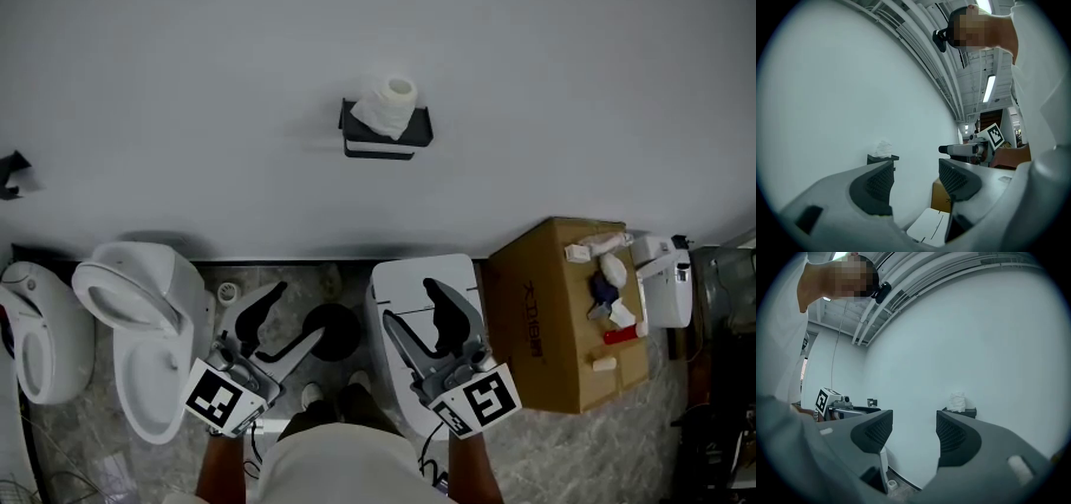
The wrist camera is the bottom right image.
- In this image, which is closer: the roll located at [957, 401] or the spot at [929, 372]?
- Checking the roll located at [957, 401] against the spot at [929, 372], the one with less depth is the roll located at [957, 401].
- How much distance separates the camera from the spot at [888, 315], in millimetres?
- The spot at [888, 315] sits 1178 mm from the camera.
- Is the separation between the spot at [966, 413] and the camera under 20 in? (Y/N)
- Y.
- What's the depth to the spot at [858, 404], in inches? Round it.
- The camera sees the spot at [858, 404] at a depth of 66 in.
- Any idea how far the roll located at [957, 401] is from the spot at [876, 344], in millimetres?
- Between the roll located at [957, 401] and the spot at [876, 344], the distance is 1858 mm.
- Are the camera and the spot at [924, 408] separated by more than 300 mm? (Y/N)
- Y.
